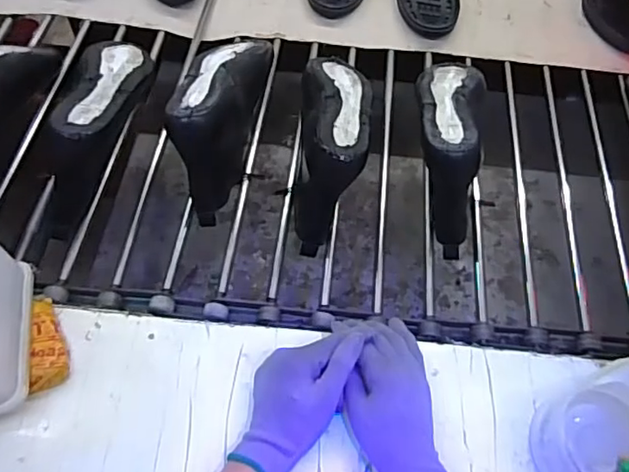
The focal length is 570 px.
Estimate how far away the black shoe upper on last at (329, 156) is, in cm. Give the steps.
Endpoints: (325, 58), (314, 256)
True size ~ 24.1 cm
Size in pixels = sqrt((325 - 314)**2 + (256 - 58)**2) = 198 px
Distance from the camera = focal length * true size / size in pixels = 570 * 24.1 / 198 = 69.4 cm
